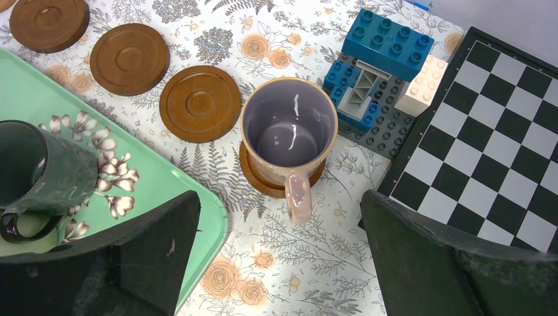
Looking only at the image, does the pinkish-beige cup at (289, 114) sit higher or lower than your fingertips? higher
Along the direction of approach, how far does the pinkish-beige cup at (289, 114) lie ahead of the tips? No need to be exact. 173 millimeters
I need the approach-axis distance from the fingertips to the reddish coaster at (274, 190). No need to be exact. 115 millimeters
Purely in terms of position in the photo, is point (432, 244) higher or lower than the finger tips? lower
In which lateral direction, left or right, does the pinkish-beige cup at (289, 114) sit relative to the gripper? right
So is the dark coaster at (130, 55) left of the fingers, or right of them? left
